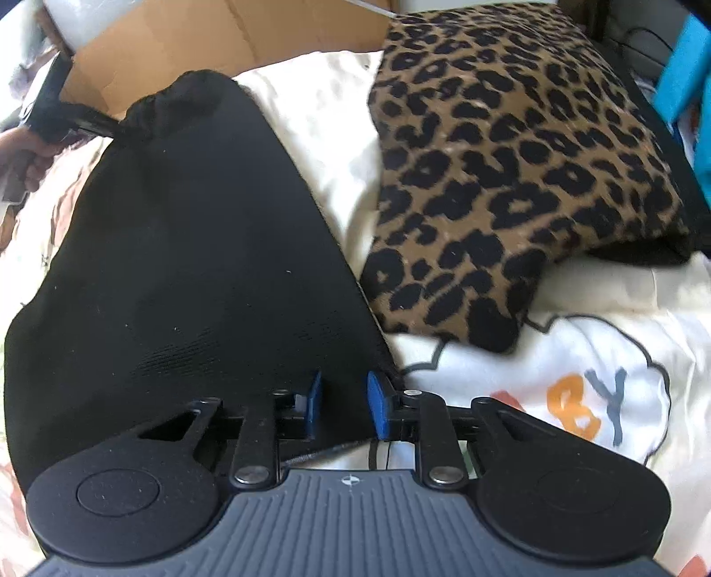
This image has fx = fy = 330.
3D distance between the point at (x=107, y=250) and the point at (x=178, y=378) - 0.158 m
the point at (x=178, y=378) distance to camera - 0.158 m
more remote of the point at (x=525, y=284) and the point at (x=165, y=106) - the point at (x=165, y=106)
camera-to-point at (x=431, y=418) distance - 0.080 m
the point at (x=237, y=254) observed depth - 0.198 m
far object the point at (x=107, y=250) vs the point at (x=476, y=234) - the point at (x=107, y=250)
